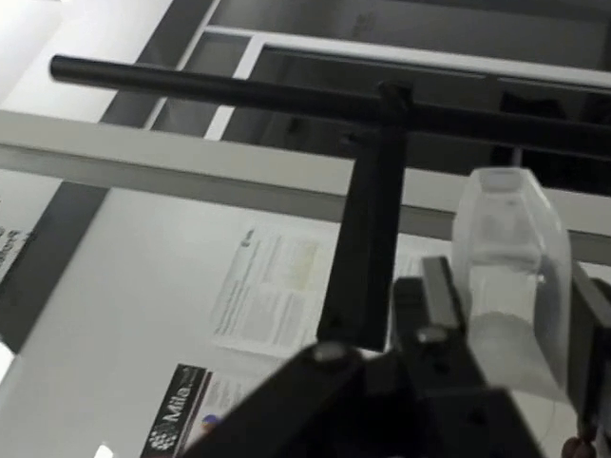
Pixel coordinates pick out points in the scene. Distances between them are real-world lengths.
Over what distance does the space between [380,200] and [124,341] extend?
102.9 centimetres

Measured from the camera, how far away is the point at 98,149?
0.941 meters

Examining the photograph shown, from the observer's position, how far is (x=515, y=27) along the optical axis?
3667mm

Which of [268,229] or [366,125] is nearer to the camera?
[366,125]

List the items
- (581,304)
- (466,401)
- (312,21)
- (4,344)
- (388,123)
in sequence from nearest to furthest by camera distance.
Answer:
(466,401) → (581,304) → (388,123) → (4,344) → (312,21)

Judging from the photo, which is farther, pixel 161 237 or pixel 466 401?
pixel 161 237

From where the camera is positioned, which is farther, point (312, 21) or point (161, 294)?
point (312, 21)

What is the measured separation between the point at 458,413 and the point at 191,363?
1.433 metres

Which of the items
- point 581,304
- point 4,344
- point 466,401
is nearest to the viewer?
point 466,401

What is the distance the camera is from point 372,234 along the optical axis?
0.631m

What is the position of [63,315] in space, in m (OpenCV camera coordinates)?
(-0.516, 0.186, 1.551)

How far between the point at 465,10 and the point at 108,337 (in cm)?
292.7

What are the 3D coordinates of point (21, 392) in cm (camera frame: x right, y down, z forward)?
(-57.4, 33.3, 148.0)

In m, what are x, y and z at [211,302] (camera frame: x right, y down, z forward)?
(-0.202, 0.160, 1.546)

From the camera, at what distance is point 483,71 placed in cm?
339.6

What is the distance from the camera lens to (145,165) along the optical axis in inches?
36.43

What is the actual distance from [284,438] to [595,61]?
3.872 meters

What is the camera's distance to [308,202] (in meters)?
0.892

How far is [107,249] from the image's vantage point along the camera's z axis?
1.621 meters

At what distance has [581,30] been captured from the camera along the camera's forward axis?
3643 mm

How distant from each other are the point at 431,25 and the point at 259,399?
3819mm

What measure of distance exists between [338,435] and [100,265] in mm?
1559

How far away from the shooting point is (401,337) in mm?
127
